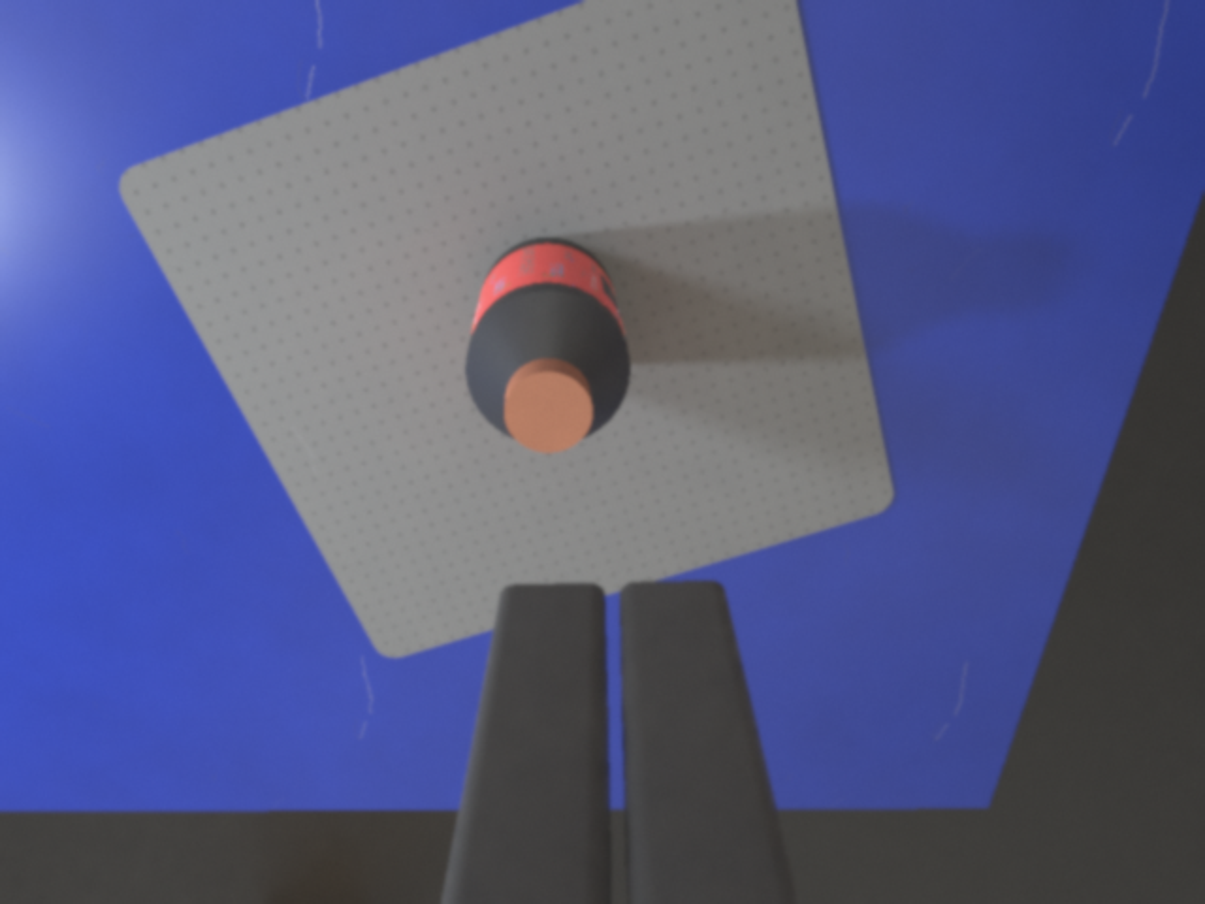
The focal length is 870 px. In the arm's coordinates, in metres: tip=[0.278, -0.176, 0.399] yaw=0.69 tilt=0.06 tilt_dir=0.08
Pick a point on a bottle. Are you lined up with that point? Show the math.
Bottle: at (548, 345)
Where the gripper would land: (566, 191)
Gap right in the picture: about -0.010 m
Gap up in the picture: about -0.034 m
Picture right, in the arm's axes = (cos(yaw), sin(yaw)) = (cos(0.69), sin(0.69)) = (0.771, 0.637)
Picture up, in the arm's axes = (-sin(yaw), cos(yaw)) = (-0.637, 0.771)
Move = gap right * picture right + gap up * picture up = -0.010 * (0.771, 0.637) + (-0.034) * (-0.637, 0.771) = (0.014, -0.033) m
Target = tip + move = (0.278, -0.176) + (0.014, -0.033) = (0.292, -0.209) m
Length of the move = sqrt(0.014^2 + (-0.033)^2) = 0.036 m
Lined up (within 0.02 m)? 0.036 >= 0.02, so no
